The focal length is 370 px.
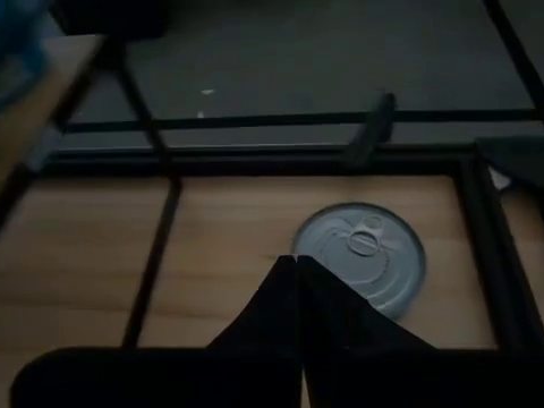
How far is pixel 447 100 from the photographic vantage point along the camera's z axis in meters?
1.470

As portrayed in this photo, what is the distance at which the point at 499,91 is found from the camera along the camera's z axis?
4.823 ft

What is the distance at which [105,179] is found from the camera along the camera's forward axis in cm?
35.6

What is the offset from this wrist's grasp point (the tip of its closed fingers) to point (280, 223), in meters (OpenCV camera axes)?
(-0.001, -0.003, 0.189)

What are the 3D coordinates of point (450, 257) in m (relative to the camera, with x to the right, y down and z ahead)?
(0.125, 0.038, 0.261)

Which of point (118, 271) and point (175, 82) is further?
point (175, 82)

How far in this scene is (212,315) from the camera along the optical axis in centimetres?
25.8

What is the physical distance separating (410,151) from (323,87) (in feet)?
4.581

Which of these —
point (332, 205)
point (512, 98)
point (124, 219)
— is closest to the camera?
point (332, 205)

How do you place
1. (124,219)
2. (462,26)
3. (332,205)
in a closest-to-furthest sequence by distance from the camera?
(332,205), (124,219), (462,26)

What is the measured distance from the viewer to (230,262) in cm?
28.2

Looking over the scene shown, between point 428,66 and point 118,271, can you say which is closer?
point 118,271

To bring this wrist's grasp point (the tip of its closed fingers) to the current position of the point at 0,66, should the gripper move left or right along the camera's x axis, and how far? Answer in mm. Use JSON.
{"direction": "left", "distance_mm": 146}

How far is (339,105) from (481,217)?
52.91 inches

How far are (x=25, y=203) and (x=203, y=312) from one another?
0.740ft

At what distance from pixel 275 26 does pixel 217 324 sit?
2.027 metres

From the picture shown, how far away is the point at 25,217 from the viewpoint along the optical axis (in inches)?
13.39

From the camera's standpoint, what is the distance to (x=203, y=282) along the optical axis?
0.899 ft

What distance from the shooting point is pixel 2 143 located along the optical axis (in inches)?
6.83

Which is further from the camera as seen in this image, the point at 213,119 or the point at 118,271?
the point at 213,119

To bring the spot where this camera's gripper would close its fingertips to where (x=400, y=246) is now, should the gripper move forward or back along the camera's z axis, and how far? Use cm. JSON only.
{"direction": "forward", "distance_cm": 14.4}

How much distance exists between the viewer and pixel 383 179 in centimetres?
30.9

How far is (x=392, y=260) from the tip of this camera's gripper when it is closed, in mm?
155

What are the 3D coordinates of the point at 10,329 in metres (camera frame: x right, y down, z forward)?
(-0.199, 0.095, 0.271)

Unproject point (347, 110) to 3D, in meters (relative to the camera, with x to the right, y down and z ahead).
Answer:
(0.305, -0.380, 1.507)

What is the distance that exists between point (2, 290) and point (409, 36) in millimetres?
1917

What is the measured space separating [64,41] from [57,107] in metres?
0.069
